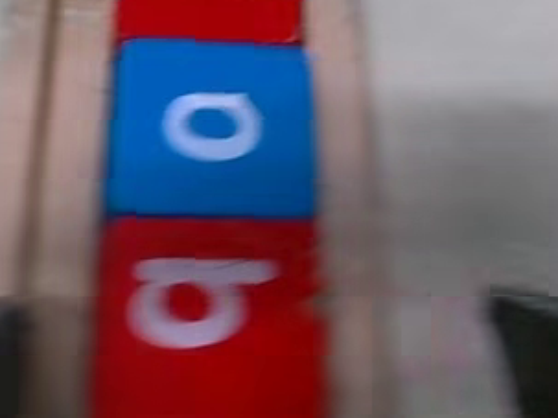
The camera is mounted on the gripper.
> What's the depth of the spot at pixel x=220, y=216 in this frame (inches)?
4.2 in
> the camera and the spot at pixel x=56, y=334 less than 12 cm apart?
yep
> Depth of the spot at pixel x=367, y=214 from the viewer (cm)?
11.8 cm
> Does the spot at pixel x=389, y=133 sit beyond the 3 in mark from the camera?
yep
